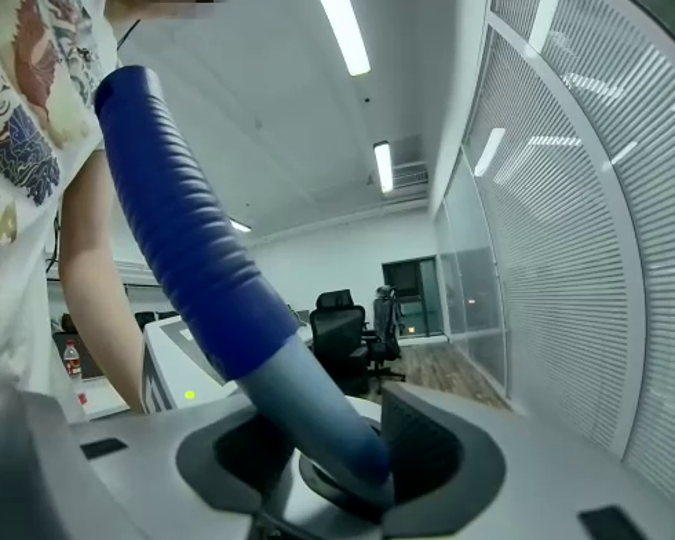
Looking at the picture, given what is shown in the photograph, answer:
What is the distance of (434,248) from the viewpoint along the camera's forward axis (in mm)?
4207

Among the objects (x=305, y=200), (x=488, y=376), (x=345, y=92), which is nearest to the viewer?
(x=488, y=376)

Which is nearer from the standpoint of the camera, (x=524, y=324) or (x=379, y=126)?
(x=524, y=324)

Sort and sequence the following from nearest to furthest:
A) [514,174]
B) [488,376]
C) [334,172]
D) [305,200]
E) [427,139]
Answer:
[514,174] → [488,376] → [427,139] → [334,172] → [305,200]

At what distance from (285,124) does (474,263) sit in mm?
3115

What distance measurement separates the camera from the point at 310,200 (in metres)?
4.626

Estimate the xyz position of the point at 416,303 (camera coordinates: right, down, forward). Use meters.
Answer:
(1.751, 0.735, 4.383)

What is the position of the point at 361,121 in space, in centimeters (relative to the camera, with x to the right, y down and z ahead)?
(36.3, -226.1, 281.5)

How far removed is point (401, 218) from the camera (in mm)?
4413

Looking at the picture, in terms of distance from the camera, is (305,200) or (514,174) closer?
(514,174)

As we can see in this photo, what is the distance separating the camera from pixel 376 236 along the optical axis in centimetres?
451.6

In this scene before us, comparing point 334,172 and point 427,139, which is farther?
point 334,172

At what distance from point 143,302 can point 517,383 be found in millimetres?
6065

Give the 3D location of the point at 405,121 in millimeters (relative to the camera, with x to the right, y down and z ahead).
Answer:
(1096, -2416, 2924)

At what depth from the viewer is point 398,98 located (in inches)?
98.29

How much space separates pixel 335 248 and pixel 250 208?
85.86 inches

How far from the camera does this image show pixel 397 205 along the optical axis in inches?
166.14

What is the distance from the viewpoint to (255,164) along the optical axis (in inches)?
129.04

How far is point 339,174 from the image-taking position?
4.003 metres

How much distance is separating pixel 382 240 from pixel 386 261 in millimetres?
464

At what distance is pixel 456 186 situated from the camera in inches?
87.67

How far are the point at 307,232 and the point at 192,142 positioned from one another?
2991mm

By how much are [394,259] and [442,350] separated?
2074 mm
